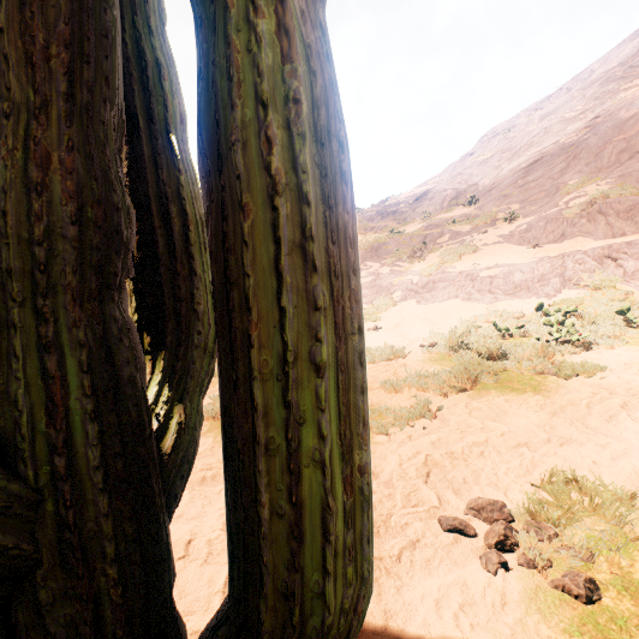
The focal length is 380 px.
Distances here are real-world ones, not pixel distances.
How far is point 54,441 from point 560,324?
922cm

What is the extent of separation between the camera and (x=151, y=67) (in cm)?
159

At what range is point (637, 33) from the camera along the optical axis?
1303 inches

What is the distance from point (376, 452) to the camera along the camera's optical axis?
3.41 meters

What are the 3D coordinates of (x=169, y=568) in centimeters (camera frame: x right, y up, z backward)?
(-46, -76, -117)

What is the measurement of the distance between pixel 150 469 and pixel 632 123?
74.3 ft

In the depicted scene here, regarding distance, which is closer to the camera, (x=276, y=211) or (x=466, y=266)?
(x=276, y=211)

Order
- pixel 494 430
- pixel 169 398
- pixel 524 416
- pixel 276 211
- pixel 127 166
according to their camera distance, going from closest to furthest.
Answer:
pixel 276 211 → pixel 169 398 → pixel 127 166 → pixel 494 430 → pixel 524 416

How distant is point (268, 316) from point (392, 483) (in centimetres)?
249

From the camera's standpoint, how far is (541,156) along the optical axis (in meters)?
22.1

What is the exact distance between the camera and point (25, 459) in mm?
872

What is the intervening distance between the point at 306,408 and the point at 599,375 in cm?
538

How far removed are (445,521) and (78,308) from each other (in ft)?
7.32

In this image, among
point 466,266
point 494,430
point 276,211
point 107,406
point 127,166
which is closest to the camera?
point 276,211

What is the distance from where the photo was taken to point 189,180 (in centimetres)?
169

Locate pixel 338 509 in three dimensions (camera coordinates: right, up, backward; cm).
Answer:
(4, -43, -87)

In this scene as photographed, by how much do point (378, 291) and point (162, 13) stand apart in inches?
605

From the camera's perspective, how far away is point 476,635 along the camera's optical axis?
1592 mm

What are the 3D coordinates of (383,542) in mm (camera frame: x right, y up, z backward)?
(366, -1285, -2256)

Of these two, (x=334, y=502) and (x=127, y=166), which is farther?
(x=127, y=166)

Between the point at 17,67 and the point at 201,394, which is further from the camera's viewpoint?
the point at 201,394

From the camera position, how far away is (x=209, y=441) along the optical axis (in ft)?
13.2

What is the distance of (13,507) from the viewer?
824mm
